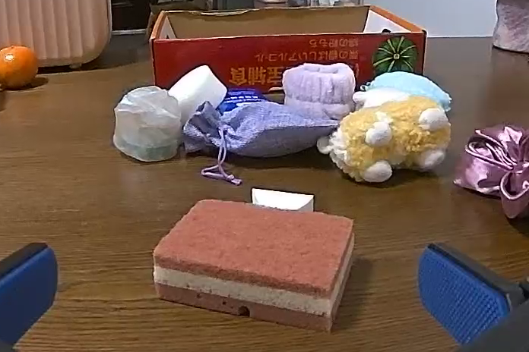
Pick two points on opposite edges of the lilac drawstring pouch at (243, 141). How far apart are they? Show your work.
Physical size ≈ 11.6 cm
Edges: (185, 144), (317, 138)
Size in the image = √((317 − 185)² + (144 − 138)²) = 132 px
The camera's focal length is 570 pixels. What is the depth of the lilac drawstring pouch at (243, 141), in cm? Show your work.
Distance from the camera = focal length × physical size ÷ size in the image = 570 × 11.6 ÷ 132 = 50.1 cm
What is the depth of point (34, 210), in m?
0.404
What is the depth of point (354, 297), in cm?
30.0
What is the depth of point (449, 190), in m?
0.418
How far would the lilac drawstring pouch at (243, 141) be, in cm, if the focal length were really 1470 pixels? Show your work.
Distance from the camera = focal length × physical size ÷ size in the image = 1470 × 11.6 ÷ 132 = 129.2 cm
